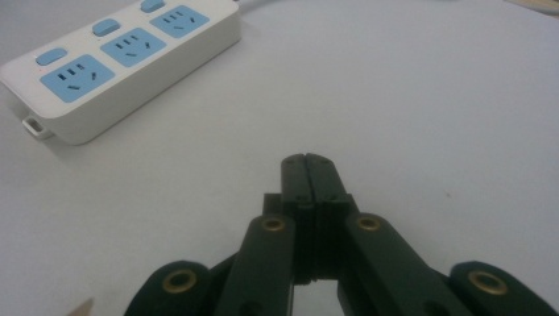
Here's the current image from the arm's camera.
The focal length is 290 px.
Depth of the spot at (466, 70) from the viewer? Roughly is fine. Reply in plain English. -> Maybe 25 cm.
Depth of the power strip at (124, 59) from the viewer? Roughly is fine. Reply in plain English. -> Maybe 19 cm.
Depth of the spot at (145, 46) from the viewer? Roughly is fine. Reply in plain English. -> Maybe 20 cm.
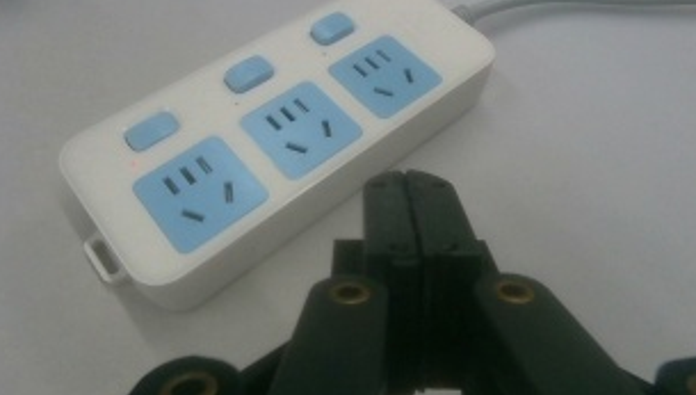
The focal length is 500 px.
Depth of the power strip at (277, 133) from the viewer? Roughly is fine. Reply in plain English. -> Maybe 18 cm.
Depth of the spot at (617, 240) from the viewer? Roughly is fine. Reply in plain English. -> Maybe 20 cm.
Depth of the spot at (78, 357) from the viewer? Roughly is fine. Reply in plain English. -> Maybe 17 cm.
